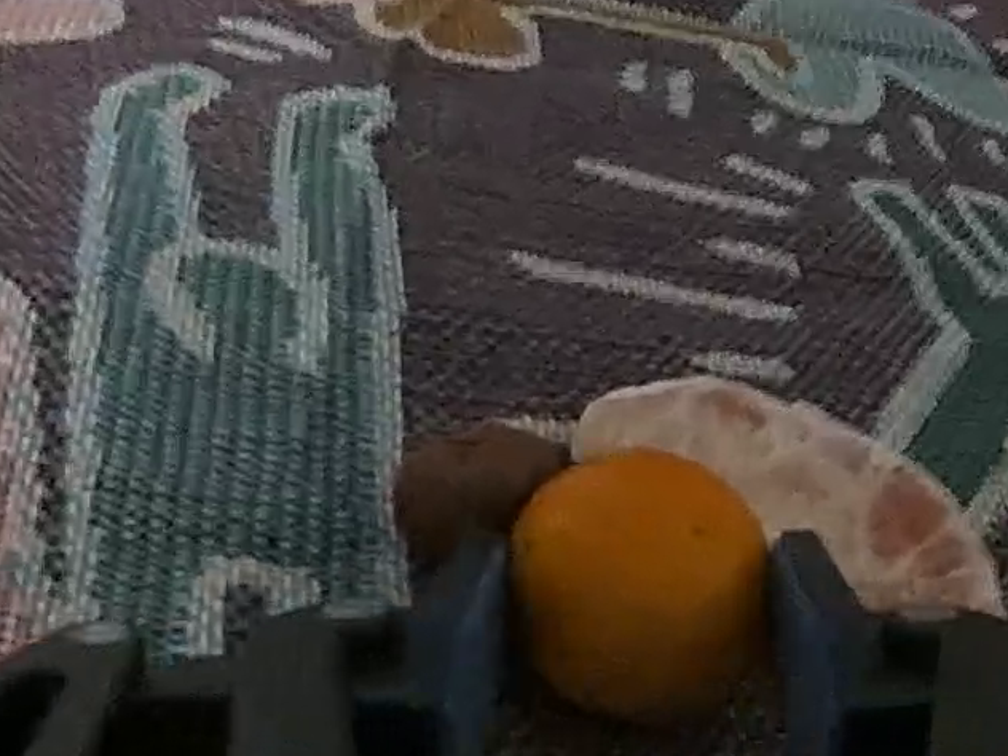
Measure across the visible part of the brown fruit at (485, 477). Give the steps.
True size ≈ 3.0 cm
Edge pixels: (394, 516), (565, 444)
Size in the image = √((565 − 394)² + (516 − 444)²) = 186 px
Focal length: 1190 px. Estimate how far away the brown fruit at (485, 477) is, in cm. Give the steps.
Distance = focal length × true size ÷ size in the image = 1190 × 3.0 ÷ 186 = 19.2 cm
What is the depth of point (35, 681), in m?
0.09
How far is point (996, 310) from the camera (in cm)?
28.4
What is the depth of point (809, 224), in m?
0.29
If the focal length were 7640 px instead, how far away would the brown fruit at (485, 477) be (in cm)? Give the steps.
Distance = focal length × true size ÷ size in the image = 7640 × 3.0 ÷ 186 = 123.2 cm
